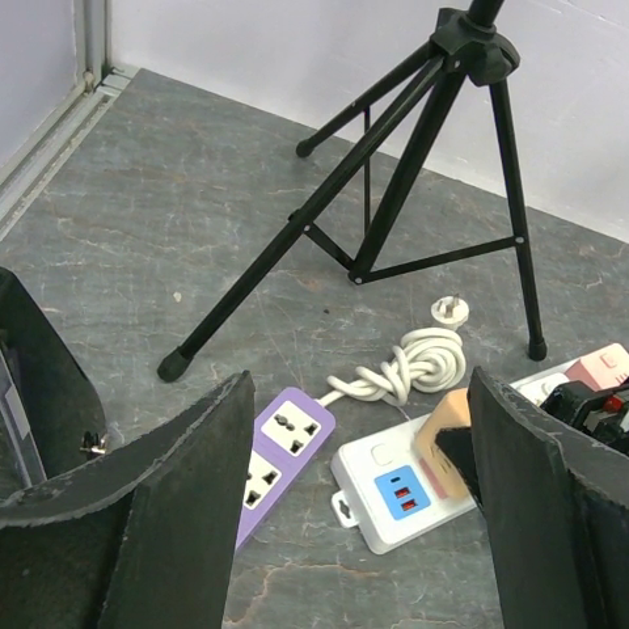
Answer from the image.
### How much further along its pointing direction must the tool tip go to reach the level of the white power strip at (381, 478)? A rough figure will do. Don't use digits.
four inches

### Determine whether the white power strip at (381, 478) is positioned to the right of the gripper in the frame. Answer yes or no.
yes

